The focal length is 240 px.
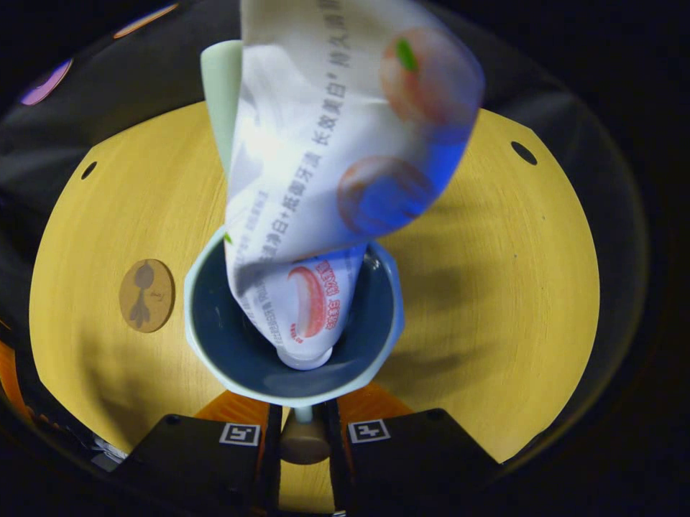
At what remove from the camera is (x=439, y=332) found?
166mm

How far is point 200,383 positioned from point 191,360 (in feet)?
0.08

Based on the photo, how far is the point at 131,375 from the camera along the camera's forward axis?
0.13 meters

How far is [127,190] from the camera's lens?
204mm

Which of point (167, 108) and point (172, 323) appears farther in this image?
point (167, 108)

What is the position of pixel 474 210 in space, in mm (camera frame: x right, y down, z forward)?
(133, -54, 203)

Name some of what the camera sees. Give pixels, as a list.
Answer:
- cup (199, 337)

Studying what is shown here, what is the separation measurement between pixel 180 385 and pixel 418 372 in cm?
20.6

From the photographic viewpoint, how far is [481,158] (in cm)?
23.2

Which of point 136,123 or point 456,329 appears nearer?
point 456,329

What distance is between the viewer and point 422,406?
145 mm

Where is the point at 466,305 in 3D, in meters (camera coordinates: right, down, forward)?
(0.105, 0.043, 0.173)

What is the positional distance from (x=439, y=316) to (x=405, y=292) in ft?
0.12

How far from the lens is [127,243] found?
0.18m

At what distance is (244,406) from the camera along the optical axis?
7.4cm

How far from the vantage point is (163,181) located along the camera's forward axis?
0.21 metres

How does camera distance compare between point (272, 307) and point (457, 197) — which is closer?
point (272, 307)

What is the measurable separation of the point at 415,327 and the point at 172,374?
8.55 inches
